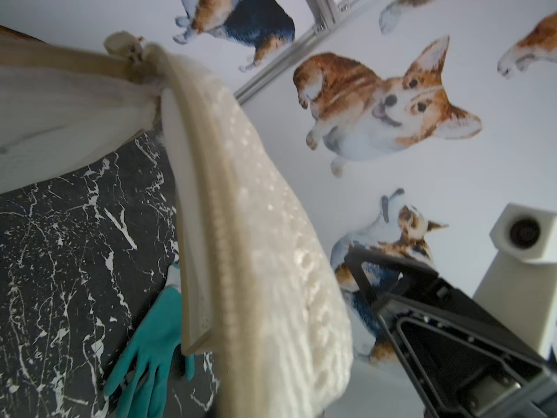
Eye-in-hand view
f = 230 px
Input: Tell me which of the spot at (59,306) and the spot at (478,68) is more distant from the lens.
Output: the spot at (478,68)
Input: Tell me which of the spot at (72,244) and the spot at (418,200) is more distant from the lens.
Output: the spot at (418,200)
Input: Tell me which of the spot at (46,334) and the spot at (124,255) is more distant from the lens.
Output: the spot at (124,255)
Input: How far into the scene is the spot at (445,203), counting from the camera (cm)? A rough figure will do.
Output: 54 cm
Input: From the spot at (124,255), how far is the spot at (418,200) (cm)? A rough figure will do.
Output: 61 cm
